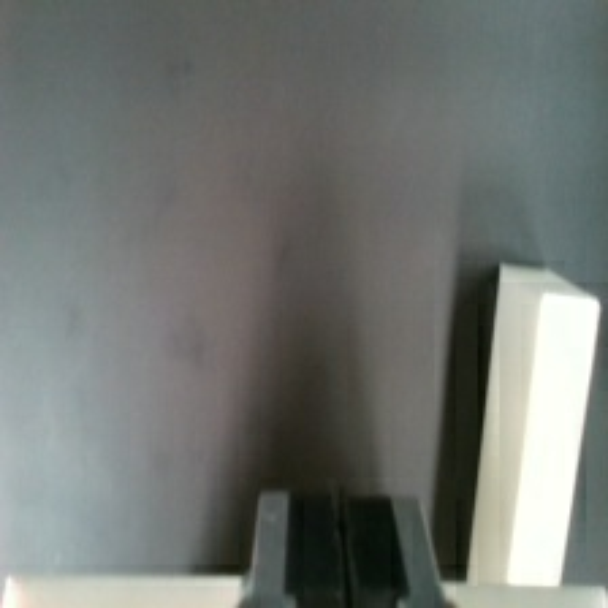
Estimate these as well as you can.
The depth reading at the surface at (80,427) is 172 mm.
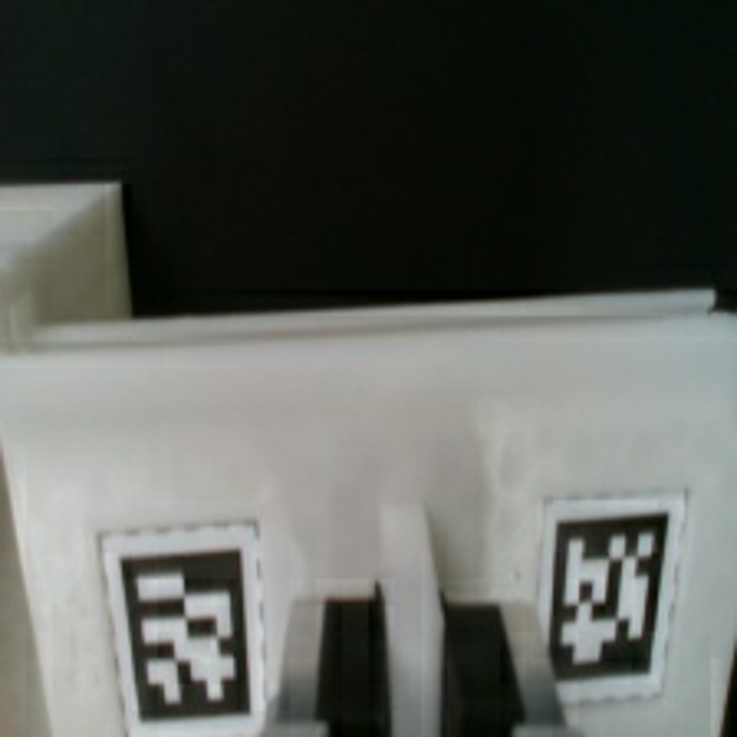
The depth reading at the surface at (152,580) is 105 mm.
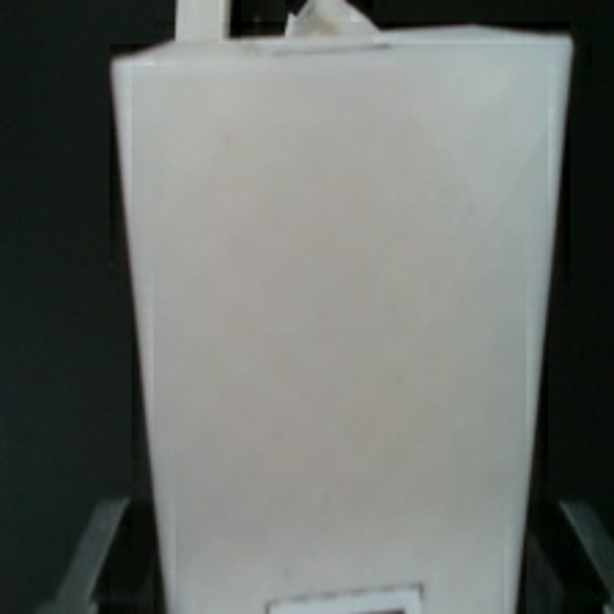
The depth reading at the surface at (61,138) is 220 mm.
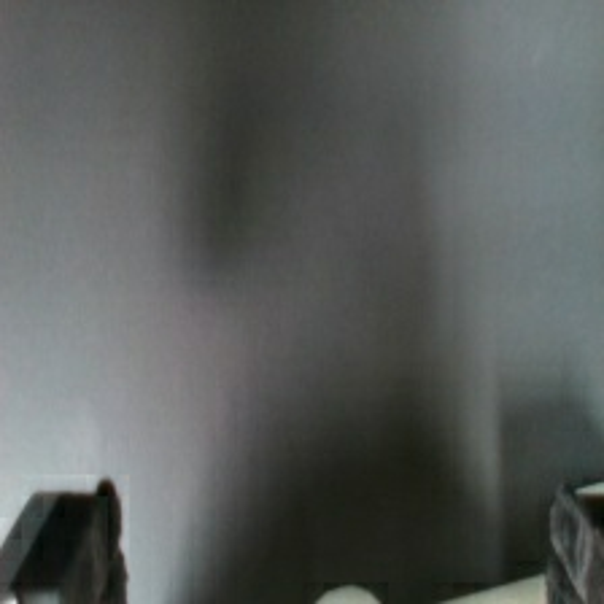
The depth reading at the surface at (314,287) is 105 mm.
